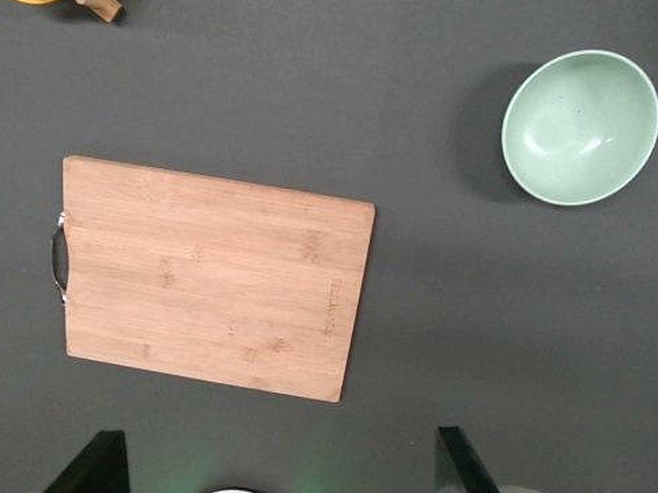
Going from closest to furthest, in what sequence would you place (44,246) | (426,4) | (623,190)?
(426,4) < (623,190) < (44,246)

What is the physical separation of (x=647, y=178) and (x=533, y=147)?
4.91 inches

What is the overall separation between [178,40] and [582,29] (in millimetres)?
385

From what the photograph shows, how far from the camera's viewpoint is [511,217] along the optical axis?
0.553 metres

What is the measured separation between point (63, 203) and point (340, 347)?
34.6 cm

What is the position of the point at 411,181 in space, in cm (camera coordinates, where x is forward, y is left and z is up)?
(54.8, -8.4, 6.7)

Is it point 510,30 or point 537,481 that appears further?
point 537,481

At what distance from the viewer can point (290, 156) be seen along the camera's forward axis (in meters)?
0.547

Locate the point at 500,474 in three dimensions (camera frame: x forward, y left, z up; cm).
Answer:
(64.3, -21.2, -28.2)

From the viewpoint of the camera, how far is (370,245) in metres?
0.569

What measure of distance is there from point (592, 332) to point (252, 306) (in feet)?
1.239

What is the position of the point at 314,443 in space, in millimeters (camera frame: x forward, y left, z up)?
(646, 18, -245)

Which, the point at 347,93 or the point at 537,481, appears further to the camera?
the point at 537,481

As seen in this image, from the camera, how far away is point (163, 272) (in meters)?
0.577

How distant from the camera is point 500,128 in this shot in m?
0.529

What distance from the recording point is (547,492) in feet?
2.118

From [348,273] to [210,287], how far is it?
0.505ft

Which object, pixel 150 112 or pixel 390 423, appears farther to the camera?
pixel 390 423

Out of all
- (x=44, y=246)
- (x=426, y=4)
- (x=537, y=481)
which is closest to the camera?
(x=426, y=4)

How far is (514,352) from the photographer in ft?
1.956

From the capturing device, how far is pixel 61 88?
1.767ft

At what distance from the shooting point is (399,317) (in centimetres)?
59.1

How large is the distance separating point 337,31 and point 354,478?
1.715ft
